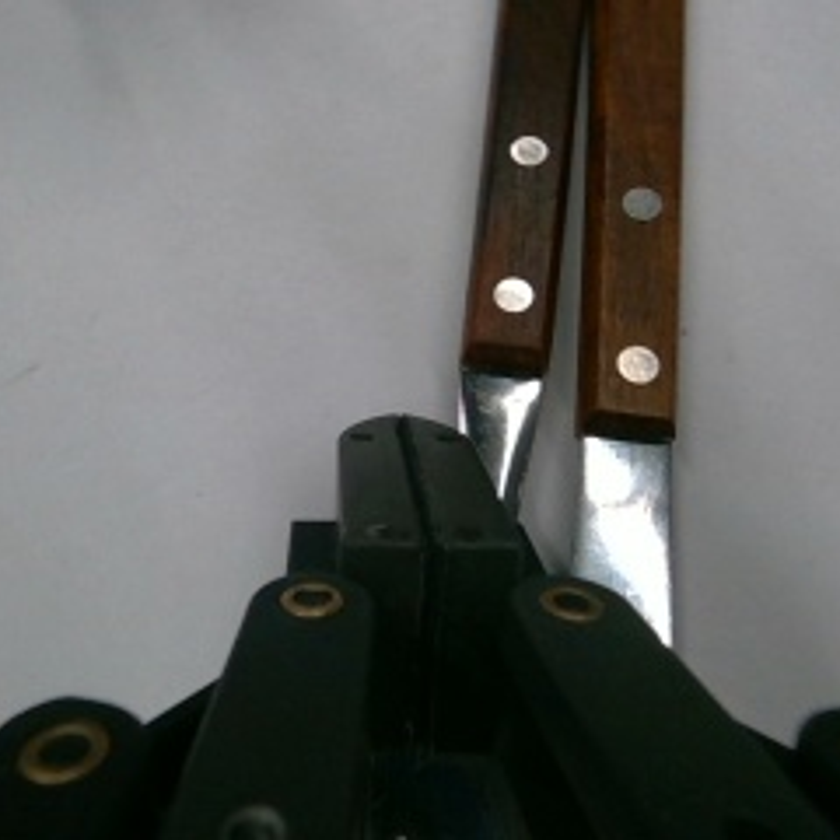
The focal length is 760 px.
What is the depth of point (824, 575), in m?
0.103
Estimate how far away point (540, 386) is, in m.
0.112
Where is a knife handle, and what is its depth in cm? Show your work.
Pixel: (635, 155)
Opposite edges: (585, 219), (676, 221)
Size in pixels = sqrt((676 - 585)^2 + (221 - 219)^2) = 91 px
True size: about 1.3 cm
Distance from the camera = focal length * true size / size in pixels = 760 * 1.3 / 91 = 10.9 cm
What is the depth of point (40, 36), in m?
0.156
